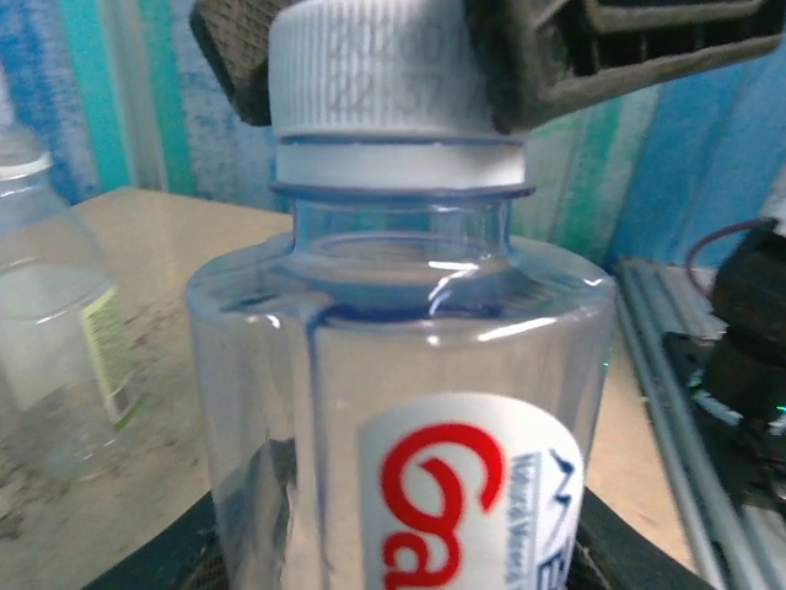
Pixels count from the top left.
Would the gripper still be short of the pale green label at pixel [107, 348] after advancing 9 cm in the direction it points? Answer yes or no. Yes
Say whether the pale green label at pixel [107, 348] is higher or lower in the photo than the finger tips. The pale green label at pixel [107, 348] is higher in the photo.
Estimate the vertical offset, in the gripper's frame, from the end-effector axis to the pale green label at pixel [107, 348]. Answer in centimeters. Move 7.3 cm down.
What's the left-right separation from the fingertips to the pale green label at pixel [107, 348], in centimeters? 16.1 cm left.
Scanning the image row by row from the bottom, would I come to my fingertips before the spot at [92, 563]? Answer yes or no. No.
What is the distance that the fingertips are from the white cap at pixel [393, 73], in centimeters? Around 7.3 cm, I'd say.
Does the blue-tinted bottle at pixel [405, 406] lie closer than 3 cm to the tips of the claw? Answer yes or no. No
